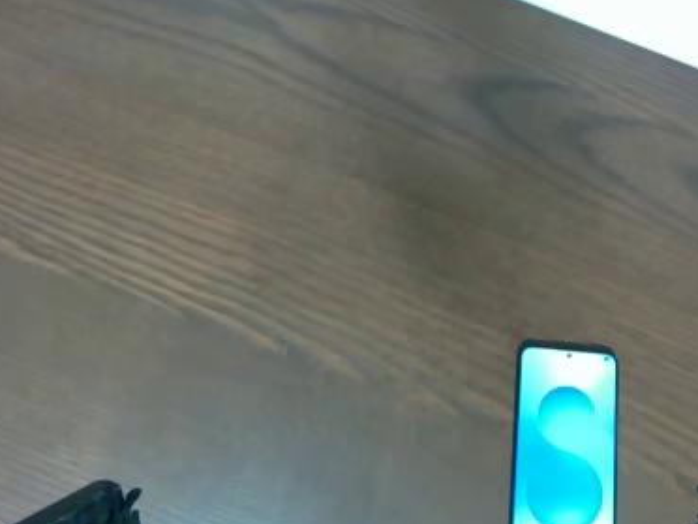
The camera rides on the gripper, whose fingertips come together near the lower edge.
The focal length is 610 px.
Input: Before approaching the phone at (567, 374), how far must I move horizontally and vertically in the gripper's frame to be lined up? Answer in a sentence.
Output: You'd move 0.114 meters right and 0.171 meters down.
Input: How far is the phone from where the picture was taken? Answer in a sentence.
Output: Its depth is about 0.446 meters.
